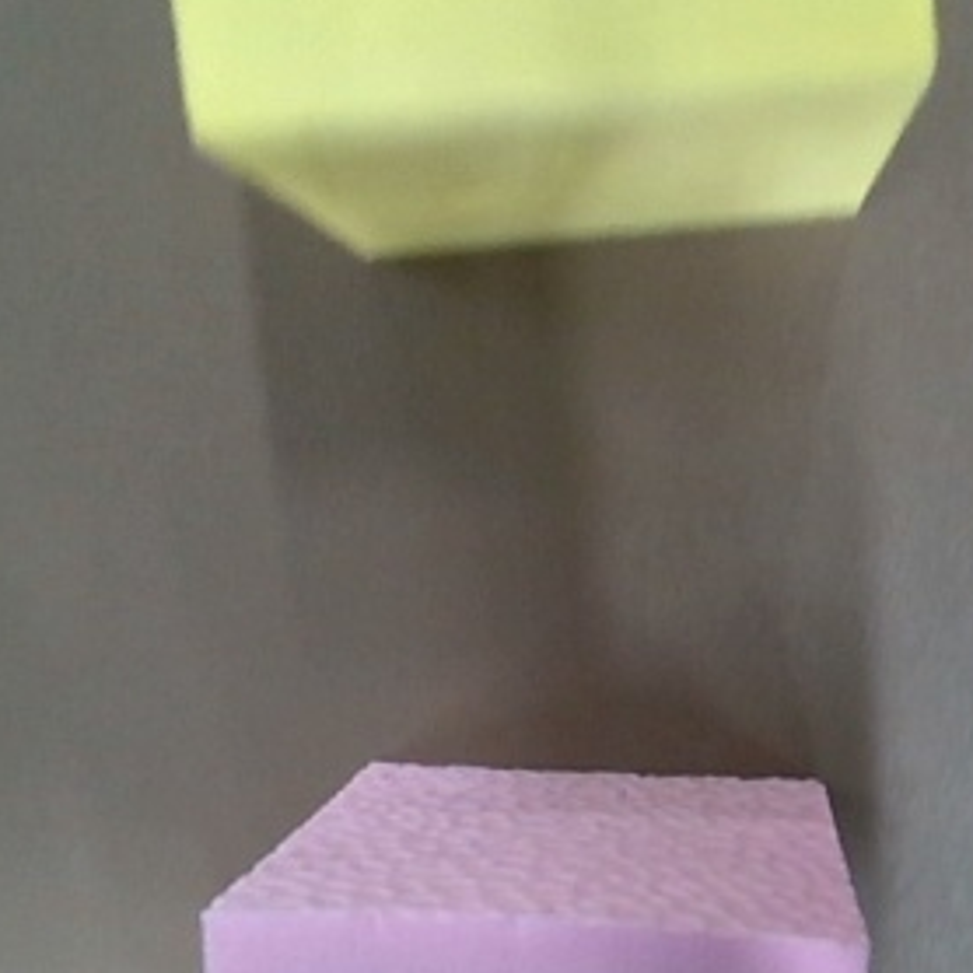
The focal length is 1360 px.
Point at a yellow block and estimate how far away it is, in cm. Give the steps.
Pixel: (537, 15)
Endpoints: (176, 33), (936, 33)
Size in the image = 936 - 176 = 760 px
Physical size ≈ 6.1 cm
Distance from the camera = focal length * physical size / size in the image = 1360 * 6.1 / 760 = 10.9 cm
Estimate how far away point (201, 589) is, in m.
0.174
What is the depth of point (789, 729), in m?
0.173
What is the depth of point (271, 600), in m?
0.173
